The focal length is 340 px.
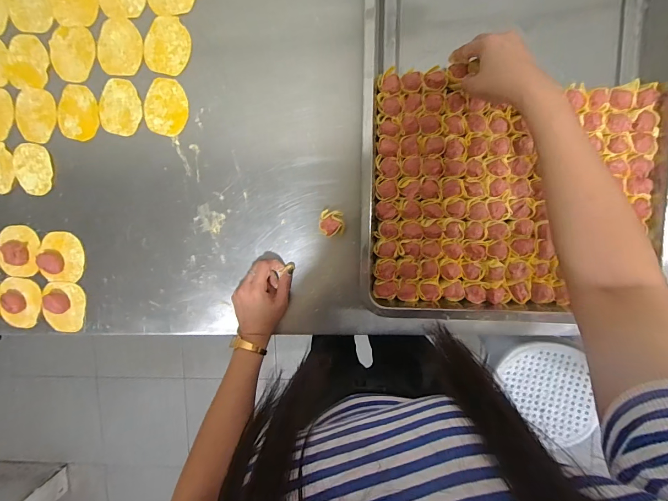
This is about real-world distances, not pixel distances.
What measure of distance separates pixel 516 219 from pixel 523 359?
0.53 meters

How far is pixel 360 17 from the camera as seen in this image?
478 millimetres

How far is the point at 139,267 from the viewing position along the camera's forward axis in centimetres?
54.5

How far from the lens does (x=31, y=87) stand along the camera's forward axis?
52.8cm

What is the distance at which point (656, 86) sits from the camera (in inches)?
17.41

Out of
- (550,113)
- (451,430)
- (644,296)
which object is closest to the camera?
(451,430)

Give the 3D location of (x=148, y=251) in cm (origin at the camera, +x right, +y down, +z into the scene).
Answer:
(-30.1, 0.2, 54.6)

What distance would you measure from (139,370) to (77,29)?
1.32 metres

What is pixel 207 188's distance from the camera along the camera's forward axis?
52.5 centimetres

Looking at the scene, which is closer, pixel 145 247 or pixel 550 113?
pixel 550 113

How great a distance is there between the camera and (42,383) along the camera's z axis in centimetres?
147.3

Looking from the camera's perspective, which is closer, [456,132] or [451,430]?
[451,430]

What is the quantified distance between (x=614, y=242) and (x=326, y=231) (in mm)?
315

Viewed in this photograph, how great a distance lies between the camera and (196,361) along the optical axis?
1.45 metres

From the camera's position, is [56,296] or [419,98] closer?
[419,98]

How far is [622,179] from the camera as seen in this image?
45.3 centimetres

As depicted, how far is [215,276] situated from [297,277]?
0.434 feet

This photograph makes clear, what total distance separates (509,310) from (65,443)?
196.7 cm

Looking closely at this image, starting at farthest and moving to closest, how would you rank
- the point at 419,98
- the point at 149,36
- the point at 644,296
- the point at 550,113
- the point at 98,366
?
the point at 98,366
the point at 149,36
the point at 419,98
the point at 550,113
the point at 644,296

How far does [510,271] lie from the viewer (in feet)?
1.56

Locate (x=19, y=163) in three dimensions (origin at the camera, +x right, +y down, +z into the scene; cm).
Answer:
(-50.8, -14.0, 53.5)

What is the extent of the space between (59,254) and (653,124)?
871 mm

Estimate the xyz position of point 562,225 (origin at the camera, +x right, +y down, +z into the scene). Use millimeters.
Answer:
(223, -24, 343)
